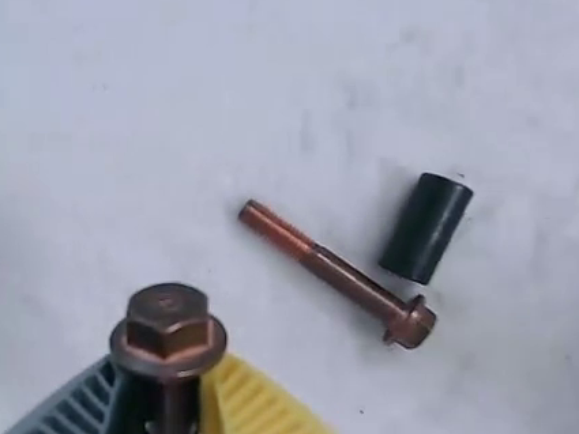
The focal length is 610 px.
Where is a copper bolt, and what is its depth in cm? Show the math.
Pixel: (410, 321)
Edge pixels: (268, 241), (428, 332)
Size in the image = √((428 - 268)² + (332 - 241)²) = 184 px
Physical size ≈ 6.0 cm
Distance from the camera = focal length · physical size / size in the image = 610 · 6.0 / 184 = 19.9 cm
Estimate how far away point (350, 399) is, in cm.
21.8
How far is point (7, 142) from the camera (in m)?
0.226
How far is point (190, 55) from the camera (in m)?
0.215
